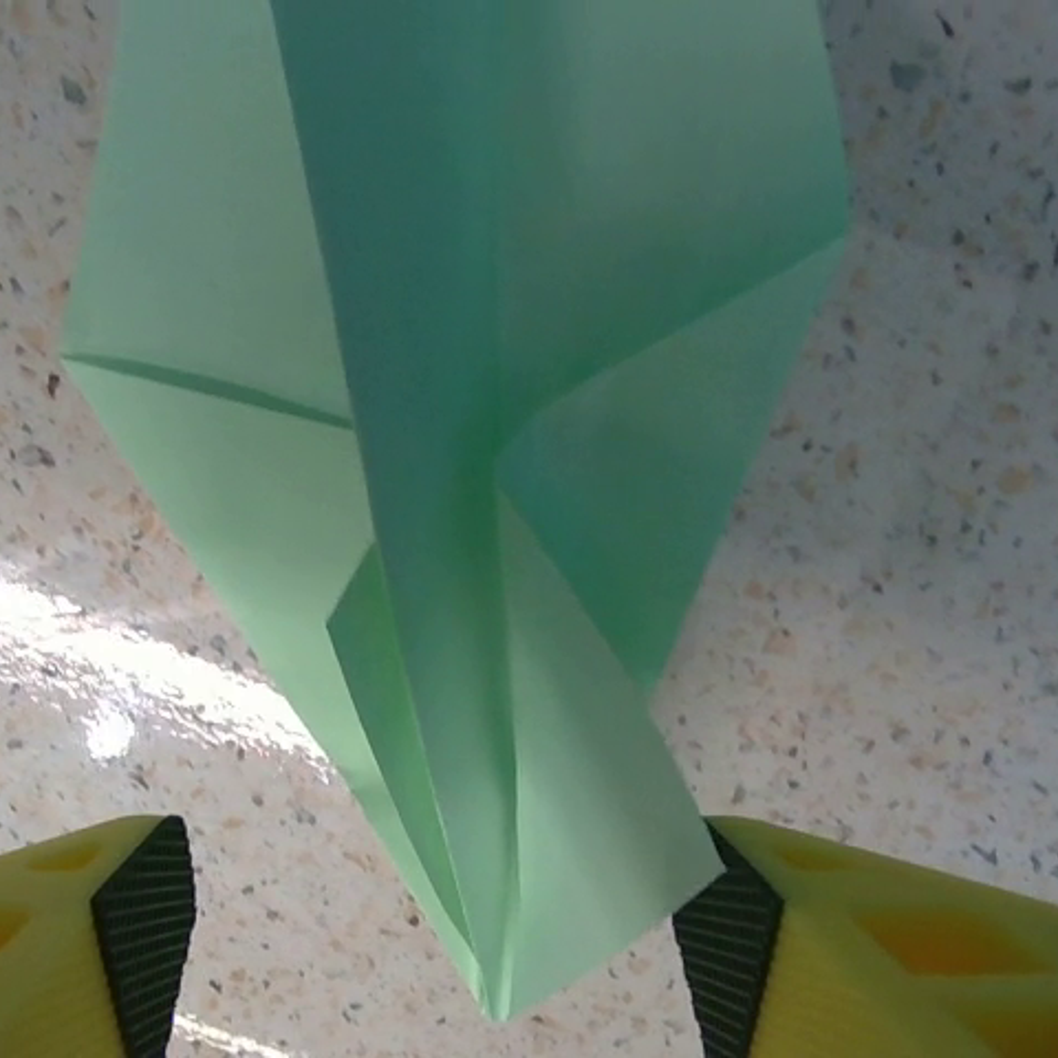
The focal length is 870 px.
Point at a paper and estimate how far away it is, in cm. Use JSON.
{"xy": [448, 285], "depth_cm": 11.4}
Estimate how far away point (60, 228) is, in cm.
12.8
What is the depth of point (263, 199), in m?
0.124
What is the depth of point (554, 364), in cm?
11.6
